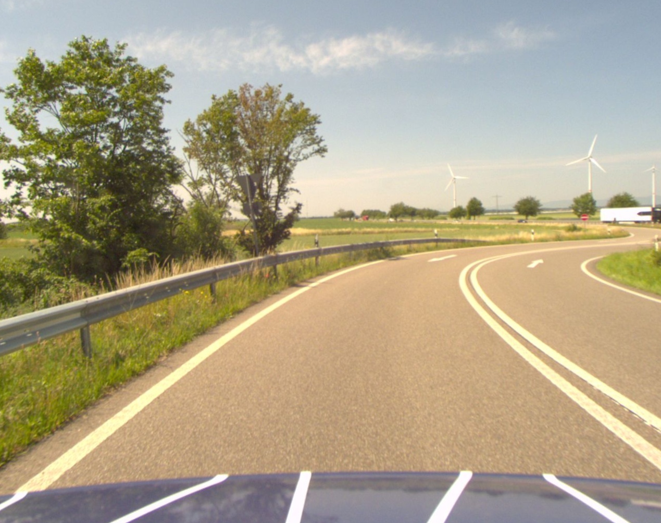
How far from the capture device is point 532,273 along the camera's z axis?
18.0 metres

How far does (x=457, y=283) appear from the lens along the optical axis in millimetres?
14190

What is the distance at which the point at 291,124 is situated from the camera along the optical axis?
20263 mm

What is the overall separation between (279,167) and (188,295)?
47.6 feet

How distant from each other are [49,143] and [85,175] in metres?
1.39

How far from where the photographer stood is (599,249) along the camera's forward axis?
33822mm

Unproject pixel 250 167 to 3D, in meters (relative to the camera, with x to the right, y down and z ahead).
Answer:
(-4.14, -4.81, 23.78)

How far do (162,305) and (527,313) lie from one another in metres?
6.95

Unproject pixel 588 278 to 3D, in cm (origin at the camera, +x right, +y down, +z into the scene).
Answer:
(869, 56, 1665)

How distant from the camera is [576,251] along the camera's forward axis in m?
32.0

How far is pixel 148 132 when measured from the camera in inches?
511

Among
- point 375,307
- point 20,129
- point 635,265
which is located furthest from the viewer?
point 635,265

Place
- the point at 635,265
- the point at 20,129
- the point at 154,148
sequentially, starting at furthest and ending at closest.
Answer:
the point at 635,265, the point at 154,148, the point at 20,129

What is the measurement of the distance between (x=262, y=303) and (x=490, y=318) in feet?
14.9

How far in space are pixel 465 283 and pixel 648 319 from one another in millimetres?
5445

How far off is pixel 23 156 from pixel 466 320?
389 inches

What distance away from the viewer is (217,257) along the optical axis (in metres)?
16.7

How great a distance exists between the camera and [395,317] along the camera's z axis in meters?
8.98

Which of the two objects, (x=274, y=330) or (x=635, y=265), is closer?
(x=274, y=330)

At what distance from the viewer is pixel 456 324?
27.8 ft

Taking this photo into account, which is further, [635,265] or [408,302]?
[635,265]

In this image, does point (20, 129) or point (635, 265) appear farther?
point (635, 265)

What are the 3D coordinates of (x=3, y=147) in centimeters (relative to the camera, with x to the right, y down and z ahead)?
(-728, -253, 1004)
